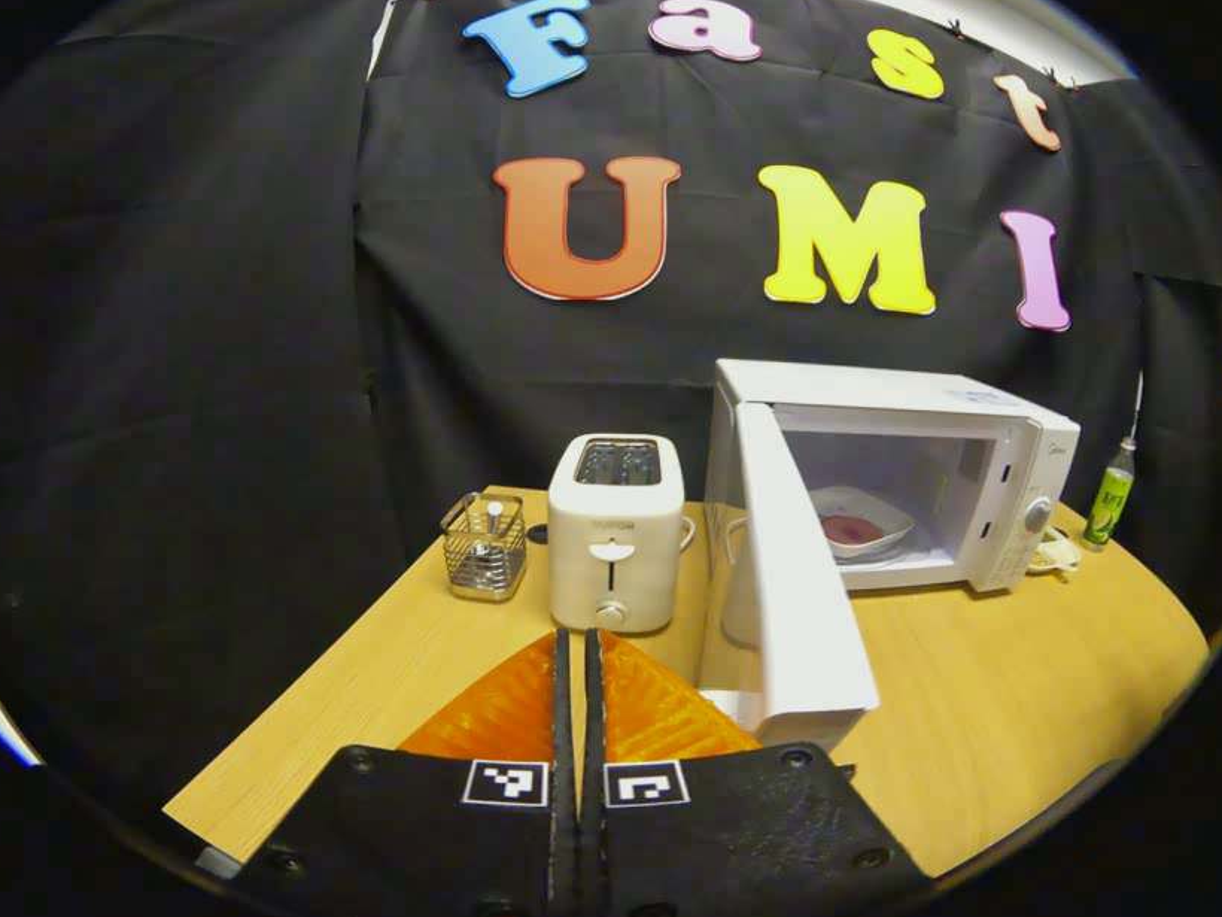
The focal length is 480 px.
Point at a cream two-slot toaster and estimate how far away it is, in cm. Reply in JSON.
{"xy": [614, 531], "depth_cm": 36.5}
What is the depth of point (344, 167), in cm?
60.4
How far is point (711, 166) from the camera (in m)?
0.66
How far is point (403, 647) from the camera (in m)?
0.37
